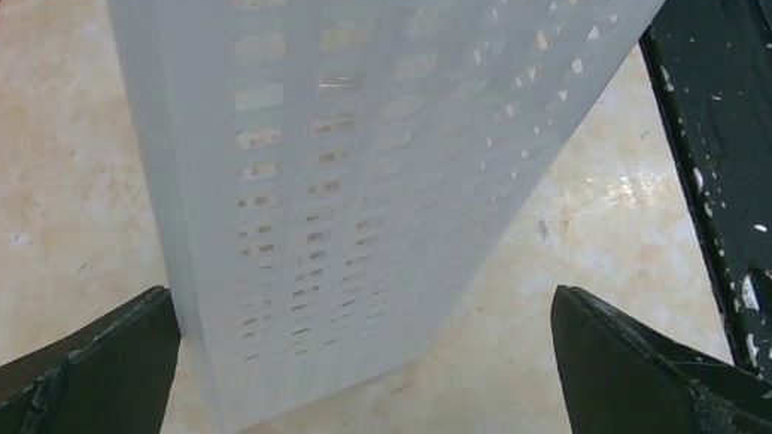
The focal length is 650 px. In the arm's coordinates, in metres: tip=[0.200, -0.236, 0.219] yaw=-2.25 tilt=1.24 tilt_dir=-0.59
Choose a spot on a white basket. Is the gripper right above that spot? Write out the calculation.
White basket: at (383, 15)
Going straight down, the gripper lands at: (459, 392)
Gap right in the picture ≈ 0.017 m (as if seen from straight overhead; perspective puts the point's pixel left of the landing spot)
Gap up in the picture ≈ 0.033 m
Picture right, in the arm's axes = (cos(yaw), sin(yaw)) = (cos(-2.25), sin(-2.25)) = (-0.628, -0.778)
Picture up, in the arm's axes = (-sin(yaw), cos(yaw)) = (0.778, -0.628)
Move = gap right * picture right + gap up * picture up = 0.017 * (-0.628, -0.778) + 0.033 * (0.778, -0.628) = (0.015, -0.034) m
Goal = tip + move = (0.200, -0.236) + (0.015, -0.034) = (0.215, -0.270) m
Distance to move = sqrt(0.015^2 + (-0.034)^2) = 0.037 m
Lined up (within 0.02 m)? 0.037 >= 0.02, so no
